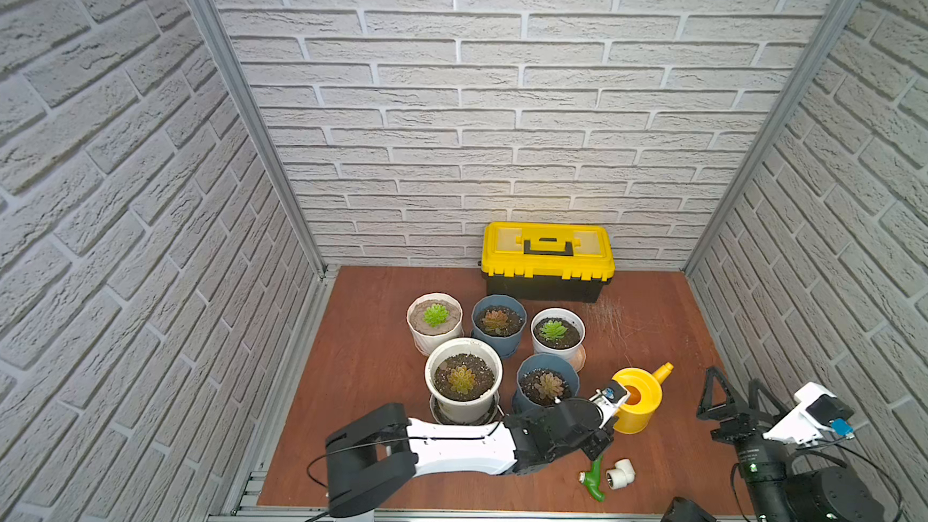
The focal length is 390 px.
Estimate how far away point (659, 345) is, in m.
1.05
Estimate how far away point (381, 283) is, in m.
1.19
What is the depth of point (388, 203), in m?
1.09
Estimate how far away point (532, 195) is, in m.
1.07
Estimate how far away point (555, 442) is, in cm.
59.2
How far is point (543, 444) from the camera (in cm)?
60.8
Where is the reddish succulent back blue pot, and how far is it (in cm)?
(495, 320), 96.4 cm
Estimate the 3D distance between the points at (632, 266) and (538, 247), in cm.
39.1
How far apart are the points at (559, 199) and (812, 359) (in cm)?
68.2
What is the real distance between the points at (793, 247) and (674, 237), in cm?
34.5
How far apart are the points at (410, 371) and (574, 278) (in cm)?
49.4
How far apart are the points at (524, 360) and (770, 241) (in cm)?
64.9
